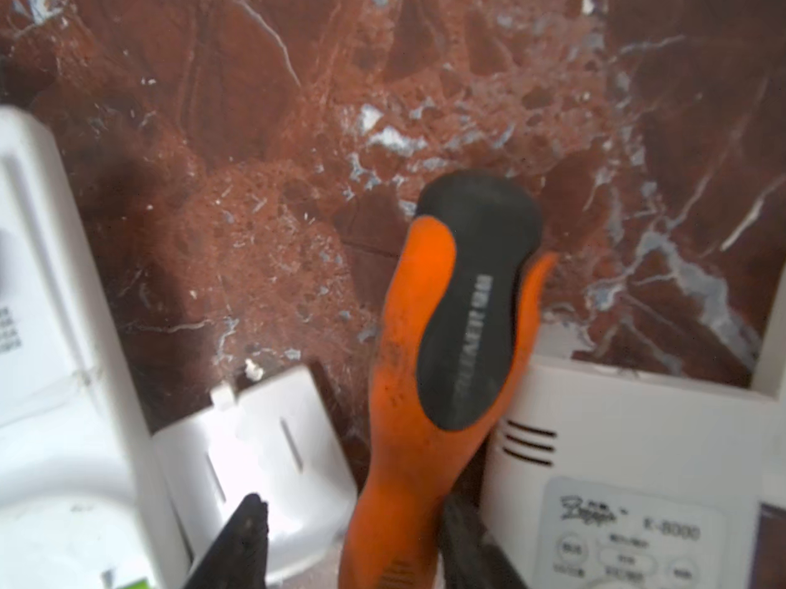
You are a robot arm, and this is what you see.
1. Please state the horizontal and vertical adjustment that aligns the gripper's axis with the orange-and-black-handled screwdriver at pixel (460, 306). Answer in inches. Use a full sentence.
It's 0.9 inches to the right and 1.8 inches up in the gripper's frame.
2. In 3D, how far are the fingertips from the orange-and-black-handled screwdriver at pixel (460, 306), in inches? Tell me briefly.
Around 2.0 inches to the orange-and-black-handled screwdriver.
